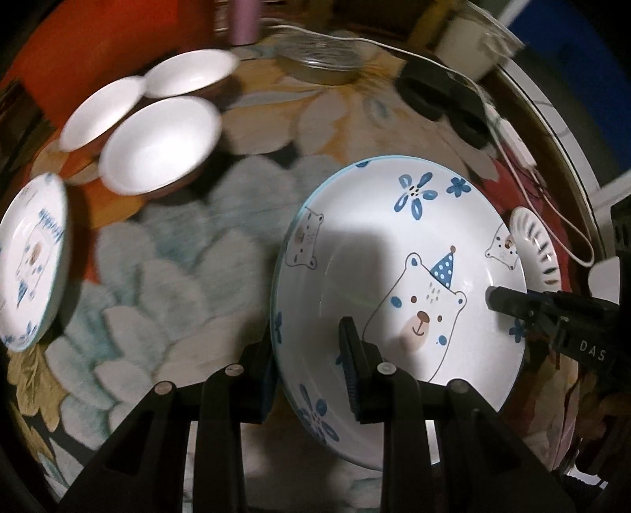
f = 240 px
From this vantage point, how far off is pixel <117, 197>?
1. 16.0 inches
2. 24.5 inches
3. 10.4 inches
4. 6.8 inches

4. 6.8 inches

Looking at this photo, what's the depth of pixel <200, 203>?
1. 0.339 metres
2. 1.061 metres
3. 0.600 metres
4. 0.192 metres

4. 0.192 metres

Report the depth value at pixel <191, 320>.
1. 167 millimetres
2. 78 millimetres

1. 167 millimetres

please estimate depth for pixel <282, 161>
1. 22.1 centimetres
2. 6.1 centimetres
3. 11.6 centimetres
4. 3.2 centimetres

1. 22.1 centimetres

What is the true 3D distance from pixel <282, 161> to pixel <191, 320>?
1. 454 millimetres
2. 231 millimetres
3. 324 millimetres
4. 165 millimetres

4. 165 millimetres

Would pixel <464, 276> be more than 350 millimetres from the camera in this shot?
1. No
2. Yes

1. No

